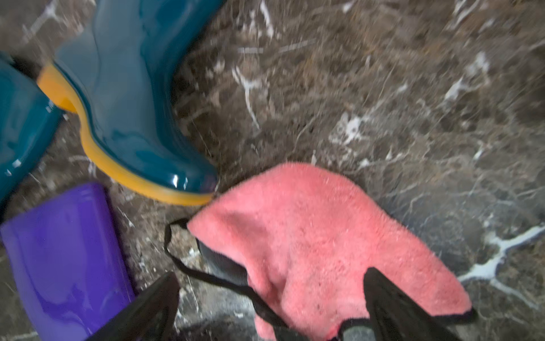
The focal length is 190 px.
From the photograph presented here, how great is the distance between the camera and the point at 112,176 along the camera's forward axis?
14.1 cm

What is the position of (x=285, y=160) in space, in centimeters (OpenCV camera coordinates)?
(1.5, -0.9, 20.5)

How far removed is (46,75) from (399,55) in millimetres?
356

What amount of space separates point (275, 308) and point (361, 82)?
0.221 meters

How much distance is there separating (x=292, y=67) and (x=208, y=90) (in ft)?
0.327

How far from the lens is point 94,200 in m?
0.240

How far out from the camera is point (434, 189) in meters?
0.175

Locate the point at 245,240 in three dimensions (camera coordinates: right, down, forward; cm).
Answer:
(-2.7, 6.8, 19.7)

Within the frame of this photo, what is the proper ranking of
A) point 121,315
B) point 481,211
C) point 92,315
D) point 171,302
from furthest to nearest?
point 92,315 → point 481,211 → point 171,302 → point 121,315

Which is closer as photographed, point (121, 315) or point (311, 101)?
point (121, 315)

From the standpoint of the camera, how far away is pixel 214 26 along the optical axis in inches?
8.72

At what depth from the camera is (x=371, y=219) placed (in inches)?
6.40

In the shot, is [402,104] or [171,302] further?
[402,104]

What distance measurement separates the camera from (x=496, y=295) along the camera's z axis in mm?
166

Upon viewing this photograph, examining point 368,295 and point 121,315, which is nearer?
point 121,315

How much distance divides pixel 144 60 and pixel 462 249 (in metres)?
0.330

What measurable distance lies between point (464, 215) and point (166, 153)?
0.257 meters

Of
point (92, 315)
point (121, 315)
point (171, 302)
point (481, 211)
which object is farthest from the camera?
point (92, 315)

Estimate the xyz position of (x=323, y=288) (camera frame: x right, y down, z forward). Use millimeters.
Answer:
(47, 101, 173)

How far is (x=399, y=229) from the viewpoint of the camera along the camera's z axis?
163 mm

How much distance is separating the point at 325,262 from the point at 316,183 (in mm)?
66

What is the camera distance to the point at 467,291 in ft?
0.559

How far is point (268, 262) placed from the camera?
0.199 metres
